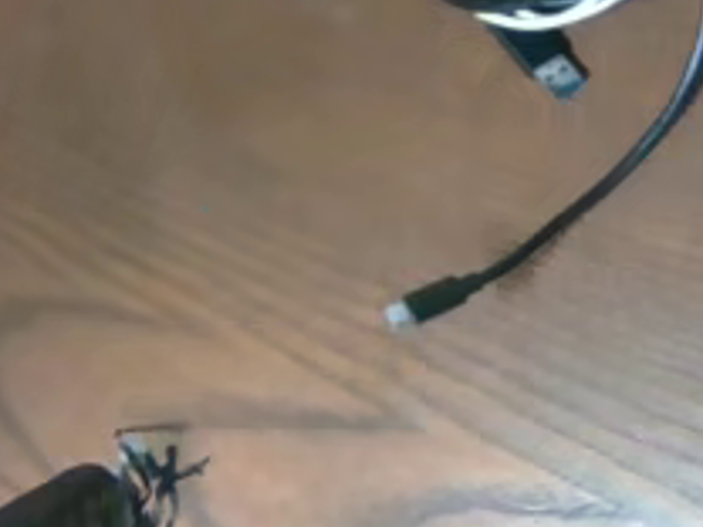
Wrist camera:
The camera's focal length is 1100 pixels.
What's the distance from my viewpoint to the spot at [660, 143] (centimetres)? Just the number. 34.4
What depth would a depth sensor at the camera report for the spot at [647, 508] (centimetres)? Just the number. 33.1
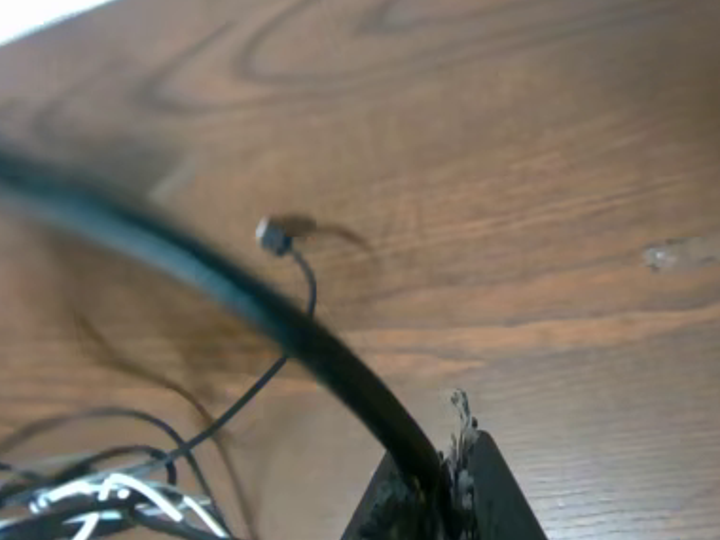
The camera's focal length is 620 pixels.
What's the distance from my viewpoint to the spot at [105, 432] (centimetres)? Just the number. 46.9
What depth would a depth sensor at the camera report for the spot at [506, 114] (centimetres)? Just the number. 37.8
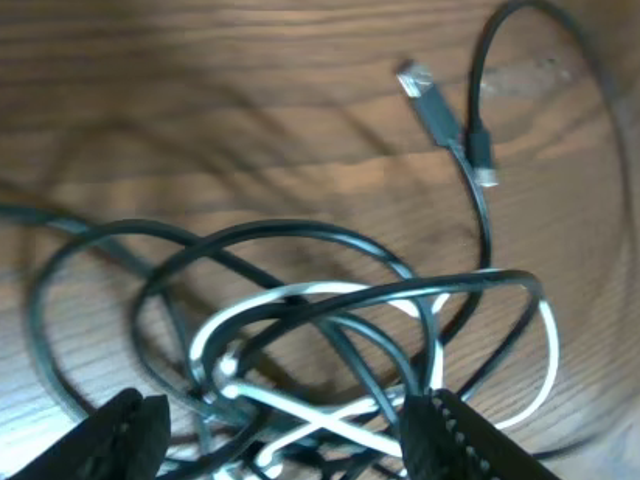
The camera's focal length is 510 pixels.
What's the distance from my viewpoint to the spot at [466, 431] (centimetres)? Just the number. 7.9
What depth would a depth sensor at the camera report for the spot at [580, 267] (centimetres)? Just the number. 30.9
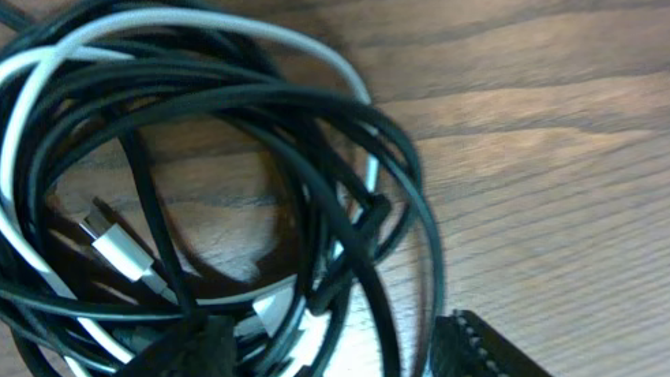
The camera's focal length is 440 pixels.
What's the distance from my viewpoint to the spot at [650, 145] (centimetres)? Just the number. 17.1
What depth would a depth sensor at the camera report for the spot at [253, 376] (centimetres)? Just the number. 12.8
